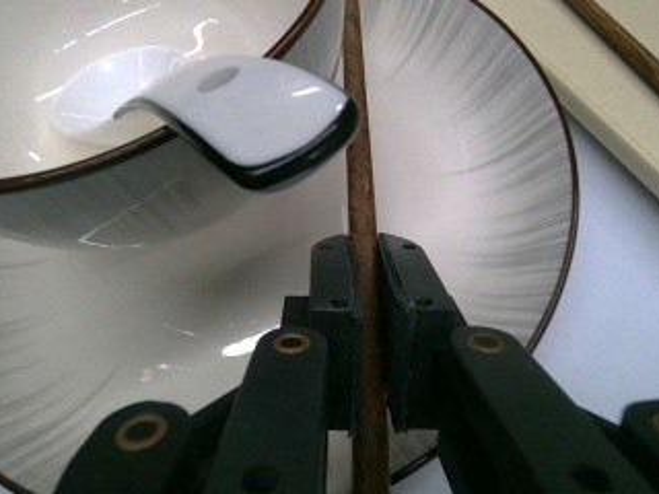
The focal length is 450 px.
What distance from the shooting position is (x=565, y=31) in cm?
16.7

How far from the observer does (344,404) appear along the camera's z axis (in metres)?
0.08

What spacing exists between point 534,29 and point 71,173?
0.555 feet

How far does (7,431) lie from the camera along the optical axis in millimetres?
104

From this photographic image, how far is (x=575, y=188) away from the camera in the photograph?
0.11m

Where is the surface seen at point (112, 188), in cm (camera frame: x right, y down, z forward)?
(-3.7, -1.0, 7.5)

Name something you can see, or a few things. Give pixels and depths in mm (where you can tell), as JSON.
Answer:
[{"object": "white spoon", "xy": [233, 108], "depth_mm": 54}, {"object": "brown chopstick", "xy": [355, 155]}]

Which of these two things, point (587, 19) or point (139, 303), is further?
point (587, 19)

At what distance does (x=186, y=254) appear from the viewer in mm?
138

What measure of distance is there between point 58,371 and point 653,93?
20.6 centimetres

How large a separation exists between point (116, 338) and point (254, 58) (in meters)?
0.10

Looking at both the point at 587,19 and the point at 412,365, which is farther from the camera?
the point at 587,19

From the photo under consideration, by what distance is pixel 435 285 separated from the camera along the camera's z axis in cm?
8.3

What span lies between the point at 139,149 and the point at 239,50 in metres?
0.08

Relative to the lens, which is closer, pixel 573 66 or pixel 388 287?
pixel 388 287

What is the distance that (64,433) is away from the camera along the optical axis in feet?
0.36

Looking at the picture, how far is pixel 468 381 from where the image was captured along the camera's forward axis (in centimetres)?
6.4

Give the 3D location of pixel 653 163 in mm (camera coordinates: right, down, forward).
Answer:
(96, -25, 134)
